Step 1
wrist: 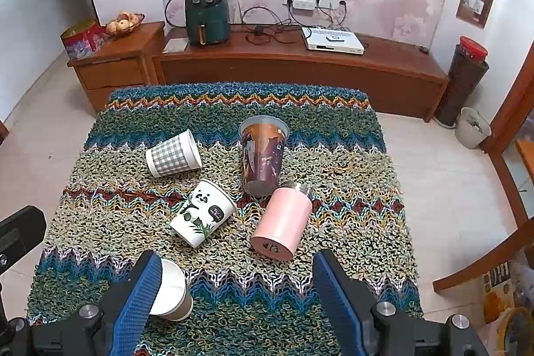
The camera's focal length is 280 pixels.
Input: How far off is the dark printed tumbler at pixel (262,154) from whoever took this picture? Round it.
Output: approximately 0.43 m
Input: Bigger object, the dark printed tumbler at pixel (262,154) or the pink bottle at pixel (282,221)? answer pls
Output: the dark printed tumbler
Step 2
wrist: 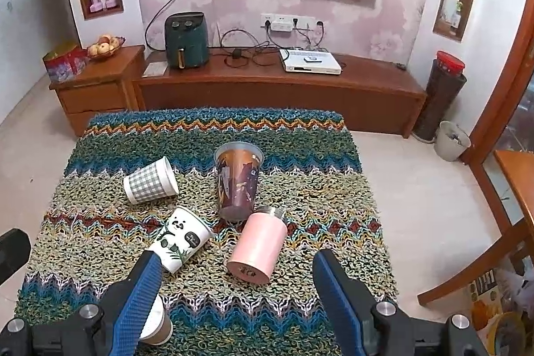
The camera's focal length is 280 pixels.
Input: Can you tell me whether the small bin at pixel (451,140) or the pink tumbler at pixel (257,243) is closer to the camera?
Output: the pink tumbler
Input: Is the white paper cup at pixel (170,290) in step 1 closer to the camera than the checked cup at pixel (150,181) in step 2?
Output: yes
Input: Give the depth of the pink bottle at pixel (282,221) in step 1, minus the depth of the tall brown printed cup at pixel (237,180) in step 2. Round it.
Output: -0.07 m
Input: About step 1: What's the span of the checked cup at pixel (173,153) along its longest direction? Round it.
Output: approximately 0.09 m
